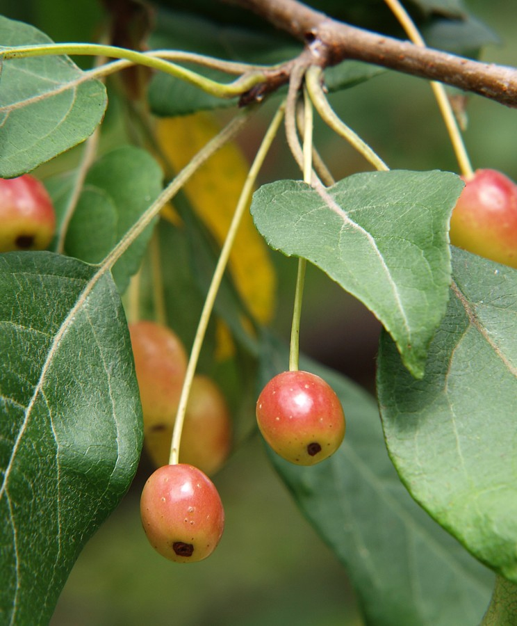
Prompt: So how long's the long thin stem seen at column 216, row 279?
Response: 4.3cm.

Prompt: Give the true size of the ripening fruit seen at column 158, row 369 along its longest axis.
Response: 1.3cm.

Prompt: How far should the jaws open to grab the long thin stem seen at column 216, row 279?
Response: 0.1cm.

